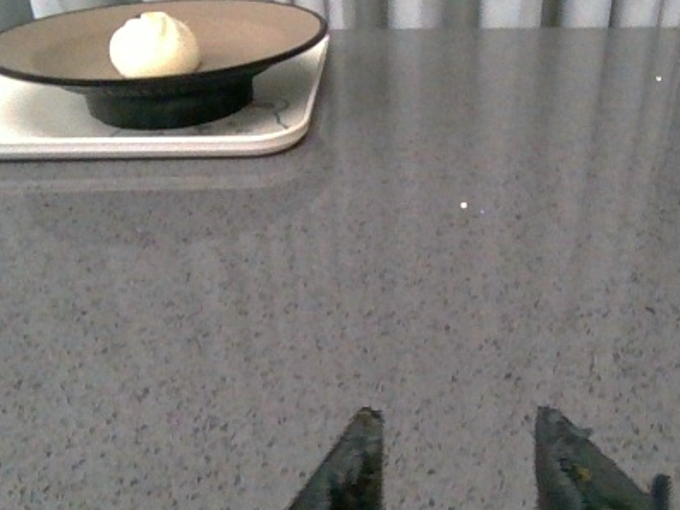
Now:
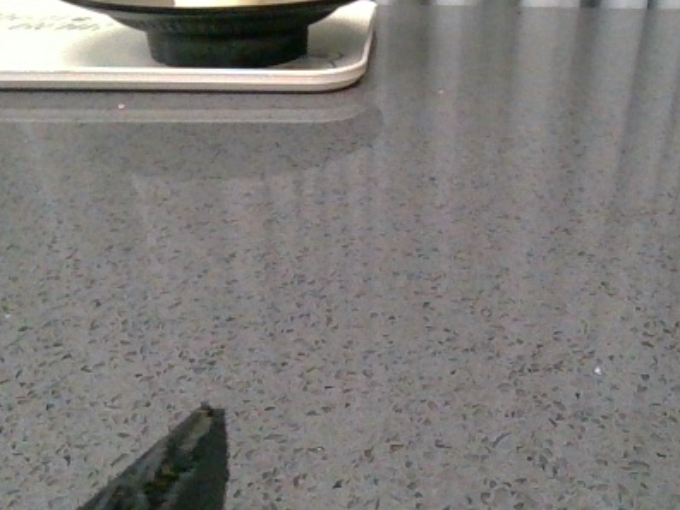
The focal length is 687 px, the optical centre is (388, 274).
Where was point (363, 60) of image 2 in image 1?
[306, 118]
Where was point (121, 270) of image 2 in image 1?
[34, 415]
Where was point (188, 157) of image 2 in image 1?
[119, 250]
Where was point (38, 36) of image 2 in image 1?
out of view
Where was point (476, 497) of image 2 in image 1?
out of view
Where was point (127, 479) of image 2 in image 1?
on the gripper
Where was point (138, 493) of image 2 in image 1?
on the gripper
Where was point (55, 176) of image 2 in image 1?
out of view
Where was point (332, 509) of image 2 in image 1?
out of view
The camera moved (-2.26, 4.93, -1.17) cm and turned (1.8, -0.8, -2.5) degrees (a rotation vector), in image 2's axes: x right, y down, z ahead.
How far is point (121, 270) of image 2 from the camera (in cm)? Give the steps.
Match in image 1: (34, 415)
Lens distortion: small
With the camera's turn undone = (34, 415) rotated by (-1.8, 0.8, 2.5) degrees = (38, 421)
Disparity in y = 421 - 270 = 151 px
Pixels from centre = 421 - 274 = 147 px
Depth = (focal length * move down - pixels from centre * move ahead) / disparity = (687 * 4.93 - 147 * (-1.17)) / 151 = (3386.91 - (-171.99)) / 151 = 3558.9 / 151 = 23.6 cm
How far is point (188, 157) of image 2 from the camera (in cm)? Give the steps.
Match in image 1: (119, 250)
Lens distortion: small
With the camera's turn undone = (119, 250) rotated by (-1.8, 0.8, 2.5) degrees = (131, 260)
Disparity in y = 260 - 157 = 103 px
Pixels from centre = 260 - 274 = -14 px
Depth = (focal length * move down - pixels from centre * move ahead) / disparity = (687 * 4.93 - (-14) * (-1.17)) / 103 = (3386.91 - 16.38) / 103 = 3370.53 / 103 = 32.7 cm
